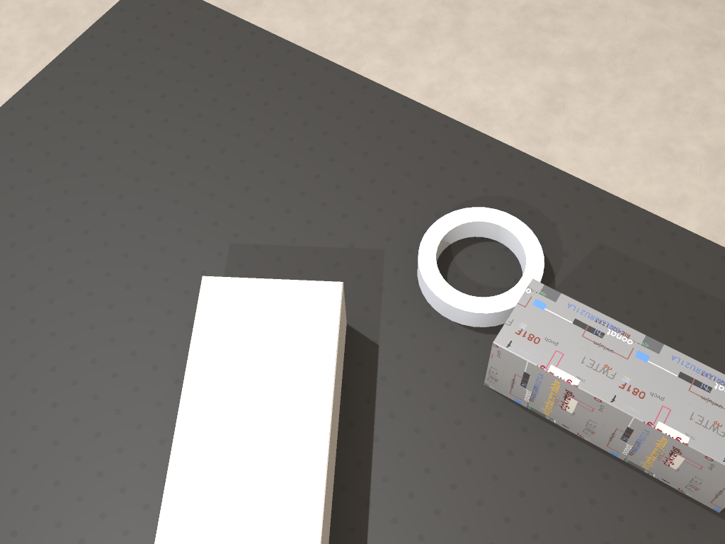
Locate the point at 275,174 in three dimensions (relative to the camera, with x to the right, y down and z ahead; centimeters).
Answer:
(-8.2, -9.1, 86.3)

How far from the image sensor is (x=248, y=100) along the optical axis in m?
0.91

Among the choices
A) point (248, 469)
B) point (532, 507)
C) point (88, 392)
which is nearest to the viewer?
point (248, 469)

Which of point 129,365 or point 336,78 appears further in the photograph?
point 336,78

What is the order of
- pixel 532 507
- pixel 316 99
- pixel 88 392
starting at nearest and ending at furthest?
1. pixel 532 507
2. pixel 88 392
3. pixel 316 99

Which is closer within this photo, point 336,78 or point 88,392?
point 88,392

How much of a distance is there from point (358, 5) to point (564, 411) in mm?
1610

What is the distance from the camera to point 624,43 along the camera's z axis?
204.9 centimetres

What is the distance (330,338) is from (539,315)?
0.517 feet

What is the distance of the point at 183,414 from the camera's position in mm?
664

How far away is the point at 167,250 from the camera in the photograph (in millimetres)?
821

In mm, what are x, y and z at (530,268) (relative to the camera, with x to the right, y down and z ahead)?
(141, -3, 774)

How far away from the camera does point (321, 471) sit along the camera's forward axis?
0.64m

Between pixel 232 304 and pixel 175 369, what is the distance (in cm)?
9.1

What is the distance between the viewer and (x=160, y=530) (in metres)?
0.62

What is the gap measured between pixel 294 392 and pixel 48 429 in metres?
0.21

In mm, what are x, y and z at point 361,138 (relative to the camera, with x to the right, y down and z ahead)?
(-1, -128, 883)

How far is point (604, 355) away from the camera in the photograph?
2.212ft

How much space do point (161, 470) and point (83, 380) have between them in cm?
10.6

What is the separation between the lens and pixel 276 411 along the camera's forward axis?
66.3 centimetres

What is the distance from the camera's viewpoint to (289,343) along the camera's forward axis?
69.2cm

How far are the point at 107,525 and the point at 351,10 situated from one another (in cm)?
164.2

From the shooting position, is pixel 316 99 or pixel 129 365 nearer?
pixel 129 365
